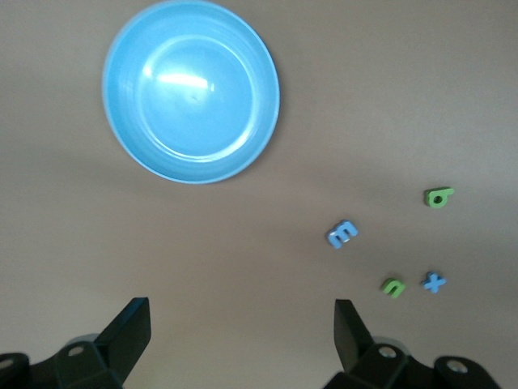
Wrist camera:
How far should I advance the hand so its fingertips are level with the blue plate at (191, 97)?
about 22.4 cm
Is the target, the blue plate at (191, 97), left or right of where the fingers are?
left
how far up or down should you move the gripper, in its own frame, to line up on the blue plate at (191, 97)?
up: 16.3 cm
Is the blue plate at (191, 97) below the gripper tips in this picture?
no
